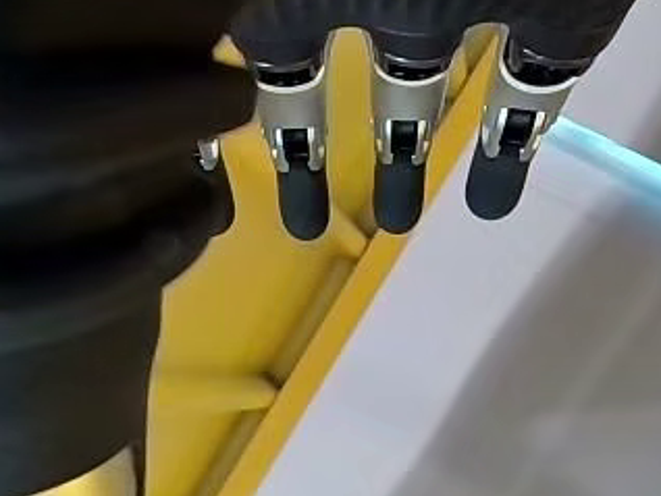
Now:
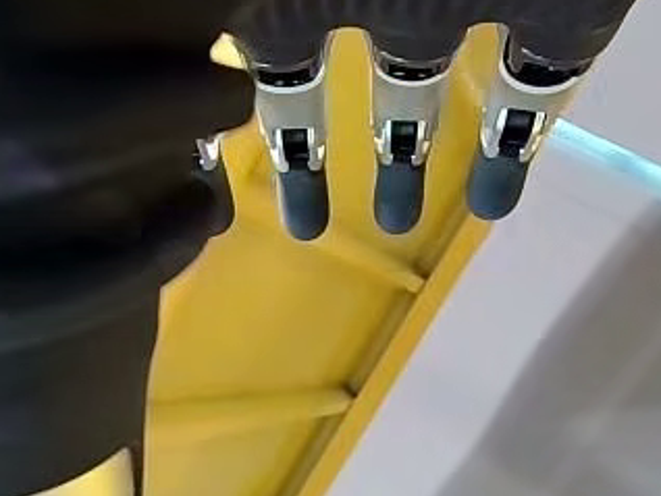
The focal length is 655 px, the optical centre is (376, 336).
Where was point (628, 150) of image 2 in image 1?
[584, 127]
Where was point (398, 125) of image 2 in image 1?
on the gripper
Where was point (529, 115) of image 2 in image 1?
on the gripper
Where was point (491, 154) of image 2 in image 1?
on the gripper
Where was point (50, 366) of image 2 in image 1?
on the gripper
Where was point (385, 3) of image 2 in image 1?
on the gripper
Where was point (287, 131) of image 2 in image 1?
on the gripper
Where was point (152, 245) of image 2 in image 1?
on the gripper
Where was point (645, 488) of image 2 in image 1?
out of view
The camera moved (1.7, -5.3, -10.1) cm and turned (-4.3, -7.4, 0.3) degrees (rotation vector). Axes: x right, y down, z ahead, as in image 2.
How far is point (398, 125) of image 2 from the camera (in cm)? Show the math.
Match in image 1: it moves with the camera, so can't triangulate
Depth by eye ≈ 16.3 cm
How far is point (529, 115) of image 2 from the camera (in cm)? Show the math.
Match in image 1: it moves with the camera, so can't triangulate
Depth by eye ≈ 14.3 cm
